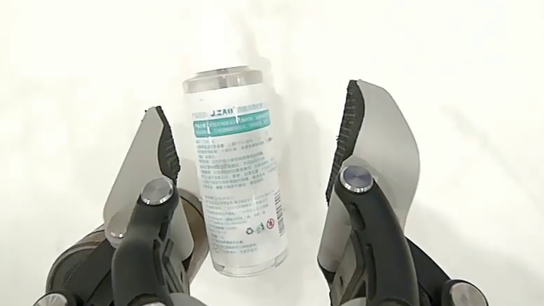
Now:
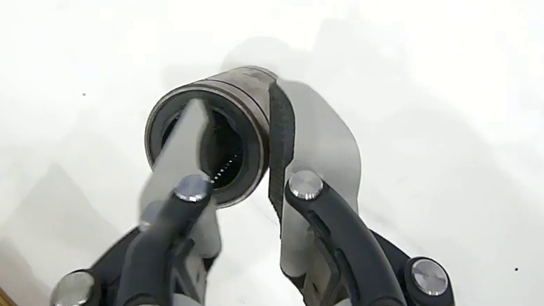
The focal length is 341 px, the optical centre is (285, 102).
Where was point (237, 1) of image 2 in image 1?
[134, 122]
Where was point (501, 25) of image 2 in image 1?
hidden
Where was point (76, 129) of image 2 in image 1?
out of view
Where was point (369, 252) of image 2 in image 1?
on the gripper
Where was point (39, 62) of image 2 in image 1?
out of view
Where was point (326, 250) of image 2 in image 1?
on the gripper
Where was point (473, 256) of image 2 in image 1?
out of view
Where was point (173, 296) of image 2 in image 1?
on the gripper
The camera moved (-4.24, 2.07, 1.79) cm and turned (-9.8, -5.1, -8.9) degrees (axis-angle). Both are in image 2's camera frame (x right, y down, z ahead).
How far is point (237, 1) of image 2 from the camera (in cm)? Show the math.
Match in image 1: (134, 122)
Lens distortion: small
With the camera's turn undone = (134, 122) rotated by (9.8, 5.1, 8.9) degrees = (171, 43)
Shift in x = 171 - 237 = -66 px
Pixels from centre = 171 - 285 = -114 px
Depth = (focal length × move right - pixels from centre × move ahead) / shift = (341 × (-4.24) - (-114) × 1.79) / (-66) = (-1445.84 - (-204.06)) / (-66) = -1241.78 / (-66) = 18.8 cm
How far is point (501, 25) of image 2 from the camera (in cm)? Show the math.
Match in image 1: hidden, so can't triangulate
Estimated depth ≈ 16.4 cm
